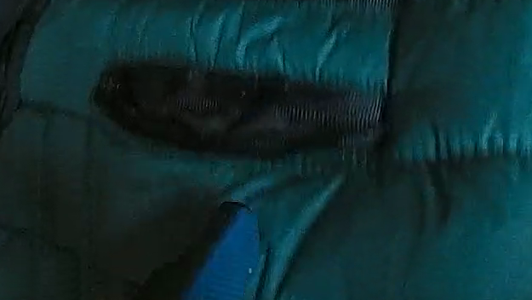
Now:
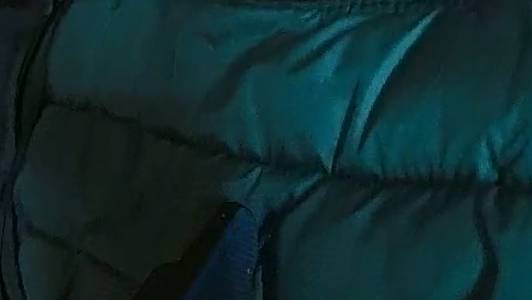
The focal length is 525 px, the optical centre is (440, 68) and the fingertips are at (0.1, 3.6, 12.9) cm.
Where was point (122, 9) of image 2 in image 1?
[52, 138]
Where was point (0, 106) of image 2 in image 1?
out of view
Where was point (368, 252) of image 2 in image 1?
out of view
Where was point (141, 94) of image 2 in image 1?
[75, 228]
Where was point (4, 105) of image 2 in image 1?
out of view
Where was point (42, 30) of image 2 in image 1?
out of view
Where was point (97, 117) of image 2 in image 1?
[37, 242]
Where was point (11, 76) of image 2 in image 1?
out of view
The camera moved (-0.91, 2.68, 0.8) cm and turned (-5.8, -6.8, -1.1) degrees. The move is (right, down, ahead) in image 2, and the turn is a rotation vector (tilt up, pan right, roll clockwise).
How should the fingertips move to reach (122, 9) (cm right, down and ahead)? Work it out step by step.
Same point in image 1: (52, 138)
Lens distortion: too large to triangulate
Depth by eye ≈ 15.4 cm
Right of the camera ≈ -10.8 cm
Down from the camera ≈ -2.0 cm
Offset = (right, down, depth) - fingertips = (-10.8, -2.0, 15.4) - (0.1, 3.6, 12.9) = (-10.9, -5.6, 2.5) cm
Between the fingers? no
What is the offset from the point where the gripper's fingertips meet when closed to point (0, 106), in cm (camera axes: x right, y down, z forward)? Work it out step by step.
Same point in image 1: out of view, so can't triangulate
Depth by eye ≈ 15.9 cm
Right of the camera ≈ -18.1 cm
Down from the camera ≈ 1.5 cm
Offset = (right, down, depth) - fingertips = (-18.1, 1.5, 15.9) - (0.1, 3.6, 12.9) = (-18.2, -2.1, 3.0) cm
Between the fingers? no
